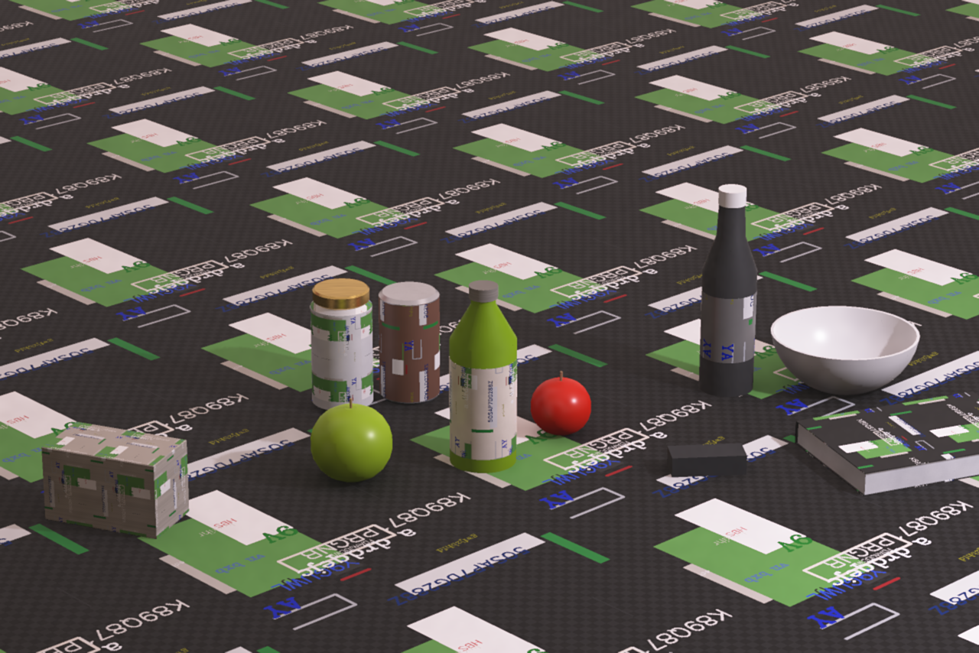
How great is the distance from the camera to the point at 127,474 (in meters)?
2.893

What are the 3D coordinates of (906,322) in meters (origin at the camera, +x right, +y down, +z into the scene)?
(0.465, -0.005, 3.299)

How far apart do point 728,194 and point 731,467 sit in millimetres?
316

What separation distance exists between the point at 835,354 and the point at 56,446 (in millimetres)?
919

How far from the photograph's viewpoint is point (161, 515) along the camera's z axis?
2.910 metres

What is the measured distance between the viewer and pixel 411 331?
319.1cm

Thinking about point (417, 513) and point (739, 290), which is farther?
point (739, 290)

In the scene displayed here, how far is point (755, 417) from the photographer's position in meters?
3.199

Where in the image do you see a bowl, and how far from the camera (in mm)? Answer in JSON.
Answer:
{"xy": [844, 347], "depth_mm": 3338}

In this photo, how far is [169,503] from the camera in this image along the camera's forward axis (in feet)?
9.588

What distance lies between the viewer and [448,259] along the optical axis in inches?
144.17

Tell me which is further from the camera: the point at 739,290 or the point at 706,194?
the point at 706,194

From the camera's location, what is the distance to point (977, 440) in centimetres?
307.5

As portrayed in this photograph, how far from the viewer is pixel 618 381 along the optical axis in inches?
129.58

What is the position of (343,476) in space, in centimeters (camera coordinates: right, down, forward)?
(-14.8, 15.3, 301.0)

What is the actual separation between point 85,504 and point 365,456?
0.287m

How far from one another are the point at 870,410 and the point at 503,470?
1.325ft

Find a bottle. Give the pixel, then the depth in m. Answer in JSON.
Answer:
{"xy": [728, 303], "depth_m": 3.211}

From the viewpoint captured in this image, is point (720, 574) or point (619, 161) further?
point (619, 161)
